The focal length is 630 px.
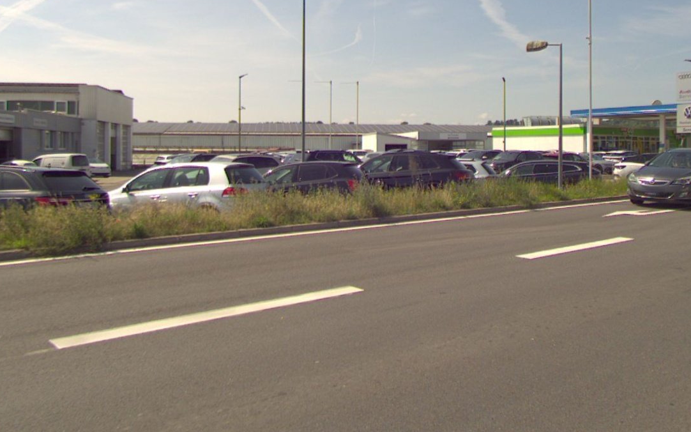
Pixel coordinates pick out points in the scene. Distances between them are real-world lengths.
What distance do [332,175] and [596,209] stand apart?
612 centimetres

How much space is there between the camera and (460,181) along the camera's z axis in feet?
48.2

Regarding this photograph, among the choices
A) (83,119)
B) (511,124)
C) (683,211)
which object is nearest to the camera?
(683,211)

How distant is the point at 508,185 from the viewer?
1571cm

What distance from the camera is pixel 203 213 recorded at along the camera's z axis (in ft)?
32.7

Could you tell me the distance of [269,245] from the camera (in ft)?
29.3

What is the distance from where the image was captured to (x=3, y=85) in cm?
5323

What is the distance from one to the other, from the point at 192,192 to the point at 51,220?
369cm

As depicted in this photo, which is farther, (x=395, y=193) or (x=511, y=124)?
(x=511, y=124)

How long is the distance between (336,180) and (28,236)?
7157 mm

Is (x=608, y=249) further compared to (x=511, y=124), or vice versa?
(x=511, y=124)

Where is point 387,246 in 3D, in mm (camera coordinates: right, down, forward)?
(588, 414, 9078)

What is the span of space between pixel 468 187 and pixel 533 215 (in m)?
1.65

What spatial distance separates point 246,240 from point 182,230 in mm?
960

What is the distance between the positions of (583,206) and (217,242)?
9.66m

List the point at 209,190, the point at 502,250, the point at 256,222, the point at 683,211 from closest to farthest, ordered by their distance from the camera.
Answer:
the point at 502,250, the point at 256,222, the point at 209,190, the point at 683,211

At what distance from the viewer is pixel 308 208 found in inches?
445

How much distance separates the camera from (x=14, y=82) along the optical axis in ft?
174

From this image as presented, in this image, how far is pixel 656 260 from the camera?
8.46 metres

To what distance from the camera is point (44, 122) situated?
44.5m

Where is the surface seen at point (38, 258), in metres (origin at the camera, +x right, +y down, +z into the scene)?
(-3.70, 0.48, 7.65)

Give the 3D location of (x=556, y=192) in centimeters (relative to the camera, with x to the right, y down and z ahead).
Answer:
(538, -59, 1633)

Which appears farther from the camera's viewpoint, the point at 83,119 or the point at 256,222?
the point at 83,119
